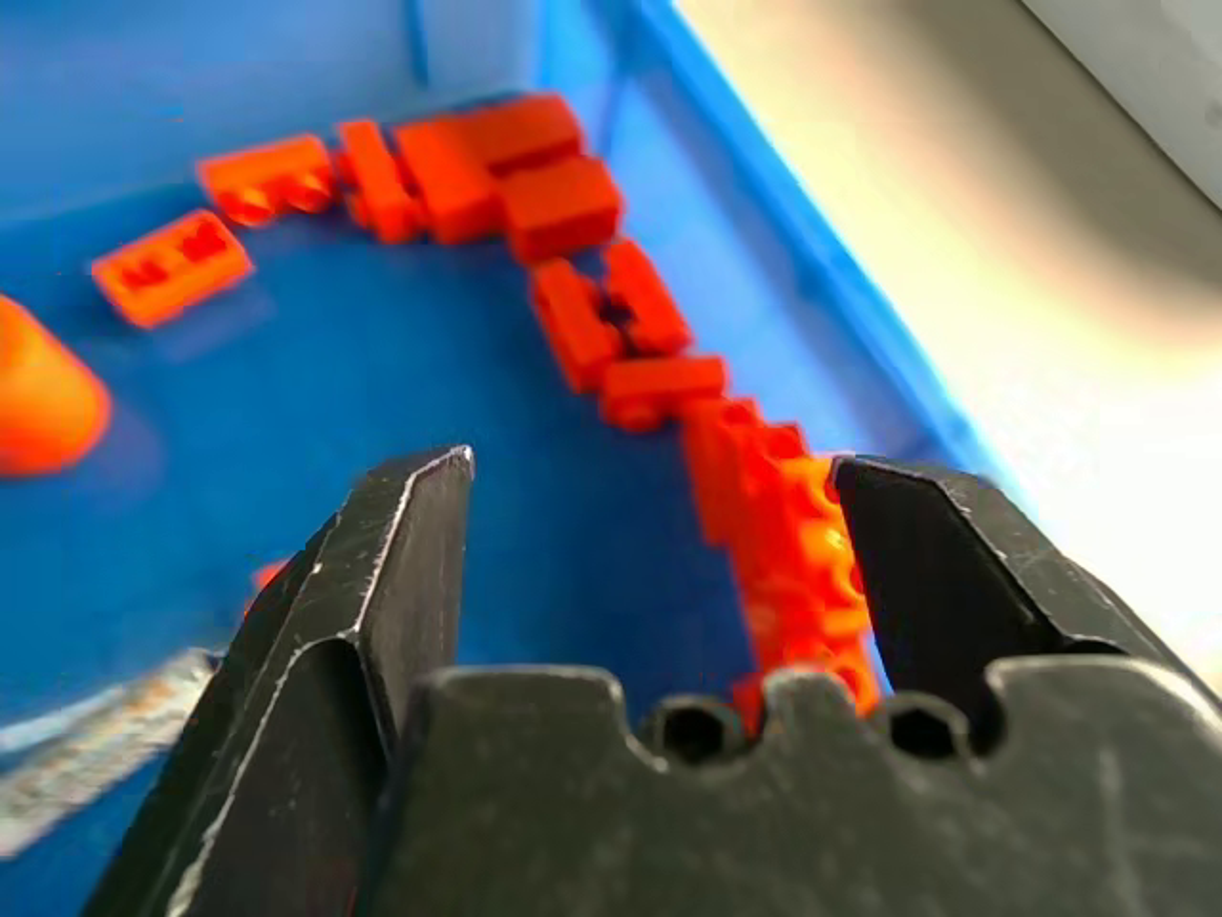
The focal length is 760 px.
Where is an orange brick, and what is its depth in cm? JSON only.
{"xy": [193, 258], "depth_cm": 19.4}
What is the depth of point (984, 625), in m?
0.069
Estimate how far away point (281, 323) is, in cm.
19.5
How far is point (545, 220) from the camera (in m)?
0.199
